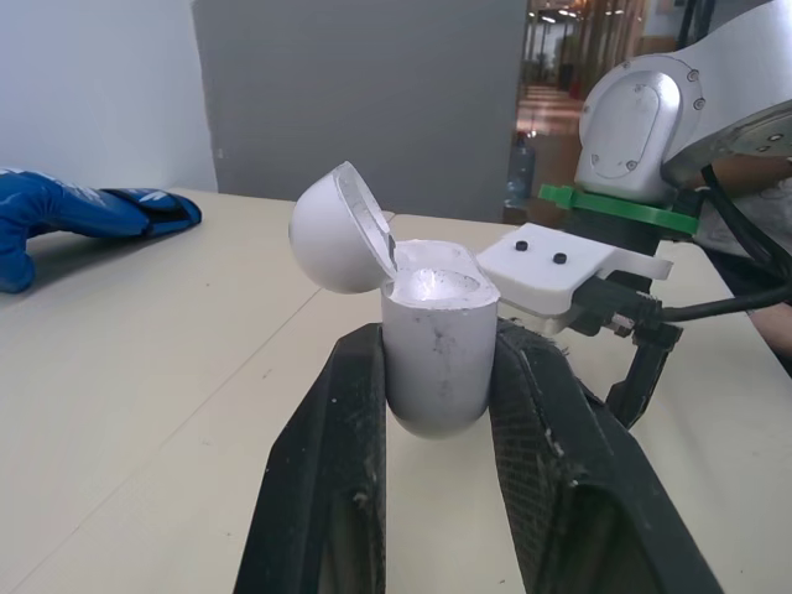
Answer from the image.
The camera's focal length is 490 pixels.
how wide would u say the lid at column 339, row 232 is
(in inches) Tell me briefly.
To fit around the lid at column 339, row 232, the fingers should spread 0.7 inches.
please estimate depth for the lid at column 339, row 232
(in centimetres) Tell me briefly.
The lid at column 339, row 232 appears at a camera distance of 8.4 centimetres.
